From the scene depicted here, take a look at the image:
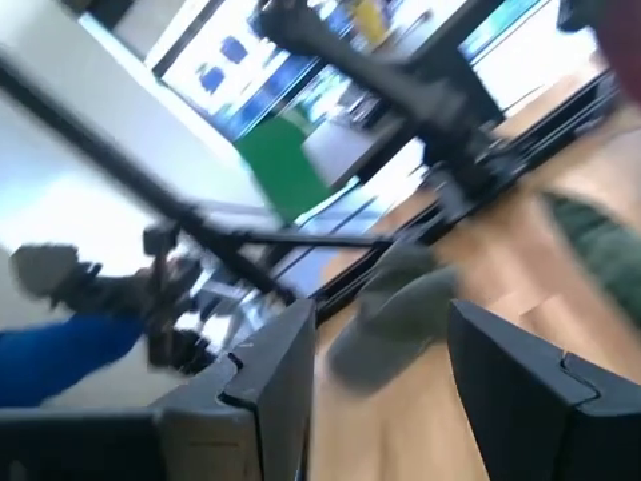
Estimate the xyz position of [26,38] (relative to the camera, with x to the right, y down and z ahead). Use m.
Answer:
(-1.997, -1.377, 3.047)

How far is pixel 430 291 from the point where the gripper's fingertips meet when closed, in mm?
434

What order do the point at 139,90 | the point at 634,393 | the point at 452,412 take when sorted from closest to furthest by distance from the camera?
the point at 634,393
the point at 452,412
the point at 139,90

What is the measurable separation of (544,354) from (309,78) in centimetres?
374.3

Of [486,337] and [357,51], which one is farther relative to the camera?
[357,51]

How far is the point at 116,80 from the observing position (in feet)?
11.031

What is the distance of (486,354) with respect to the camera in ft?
0.266

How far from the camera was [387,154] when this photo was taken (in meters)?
1.039

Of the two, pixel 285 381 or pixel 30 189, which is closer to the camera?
pixel 285 381

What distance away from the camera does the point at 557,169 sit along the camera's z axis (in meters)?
0.571

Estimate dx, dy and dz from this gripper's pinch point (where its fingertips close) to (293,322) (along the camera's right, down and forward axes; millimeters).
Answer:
(-23, -2, -20)

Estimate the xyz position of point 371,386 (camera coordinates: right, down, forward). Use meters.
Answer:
(0.067, 0.189, 0.553)

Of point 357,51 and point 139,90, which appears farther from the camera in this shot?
point 139,90

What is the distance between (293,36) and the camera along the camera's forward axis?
0.567m

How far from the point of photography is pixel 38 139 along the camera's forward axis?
119.46 inches

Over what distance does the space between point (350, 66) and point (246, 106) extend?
10.930ft

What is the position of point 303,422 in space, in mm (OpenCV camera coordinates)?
(-3, 39, 93)

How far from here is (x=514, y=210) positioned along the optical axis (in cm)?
58.2

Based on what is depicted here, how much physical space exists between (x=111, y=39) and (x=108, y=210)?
1.403 m

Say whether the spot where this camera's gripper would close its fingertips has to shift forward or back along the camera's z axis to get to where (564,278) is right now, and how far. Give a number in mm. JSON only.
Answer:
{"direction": "forward", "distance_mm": 340}

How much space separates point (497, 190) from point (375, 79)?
0.236 meters

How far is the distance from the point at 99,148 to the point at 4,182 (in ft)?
9.140

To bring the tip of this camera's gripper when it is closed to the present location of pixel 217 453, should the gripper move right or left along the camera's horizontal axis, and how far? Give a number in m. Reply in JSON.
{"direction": "left", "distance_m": 0.028}

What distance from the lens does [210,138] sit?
3.717 metres

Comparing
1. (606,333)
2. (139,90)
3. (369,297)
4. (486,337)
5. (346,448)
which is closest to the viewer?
(486,337)

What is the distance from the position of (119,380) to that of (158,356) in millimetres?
2881

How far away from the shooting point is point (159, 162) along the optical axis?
3358 millimetres
